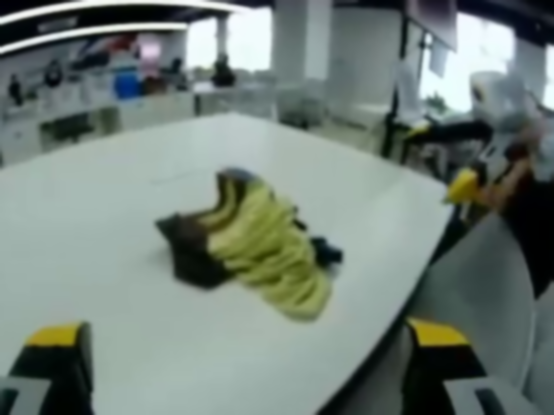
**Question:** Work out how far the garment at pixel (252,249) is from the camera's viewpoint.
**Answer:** 14.9 in

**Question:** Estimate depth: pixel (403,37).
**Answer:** 35.7 in

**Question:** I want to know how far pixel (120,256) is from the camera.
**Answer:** 14.7 in

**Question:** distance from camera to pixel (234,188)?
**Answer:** 17.6 in

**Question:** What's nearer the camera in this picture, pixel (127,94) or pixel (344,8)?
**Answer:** pixel (127,94)

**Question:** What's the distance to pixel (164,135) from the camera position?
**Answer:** 39.0 in

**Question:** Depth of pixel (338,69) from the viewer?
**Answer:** 180.0 in

